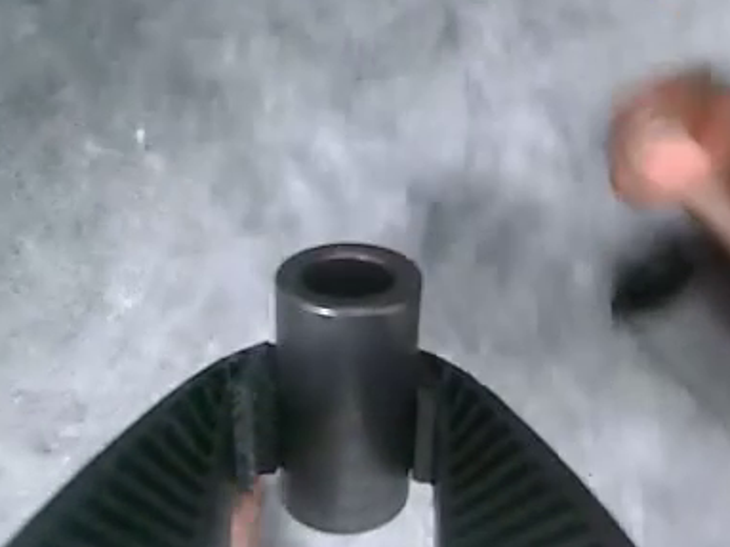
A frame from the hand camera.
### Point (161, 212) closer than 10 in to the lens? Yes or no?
Yes

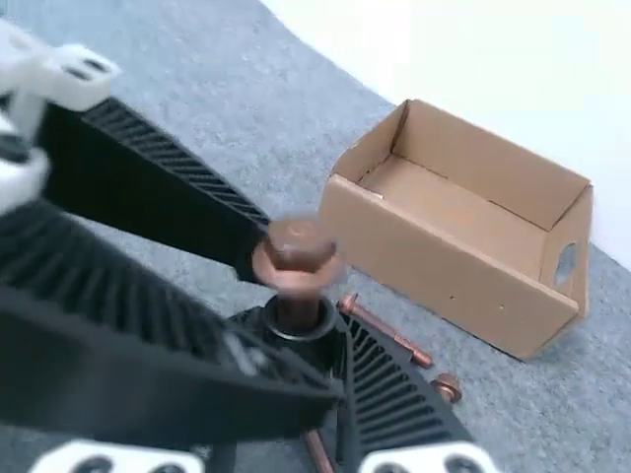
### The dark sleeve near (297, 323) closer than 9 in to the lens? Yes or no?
Yes

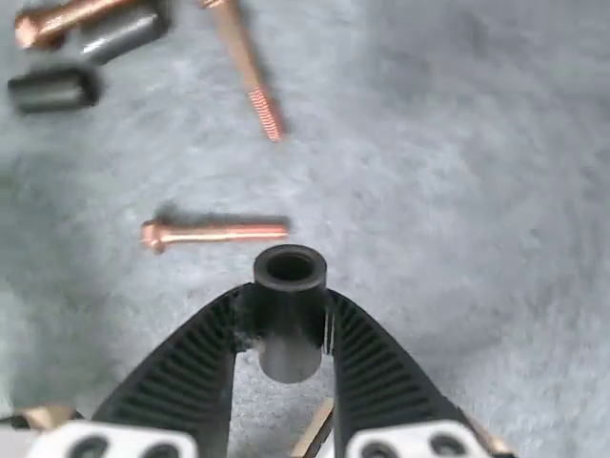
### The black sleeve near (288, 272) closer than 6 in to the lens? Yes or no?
Yes

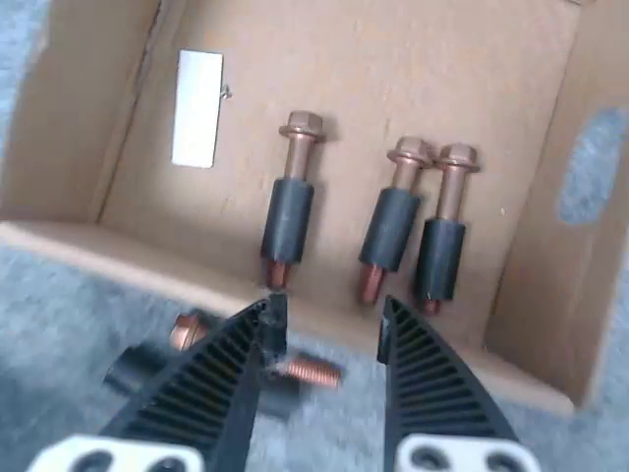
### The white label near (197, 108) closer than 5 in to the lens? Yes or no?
No

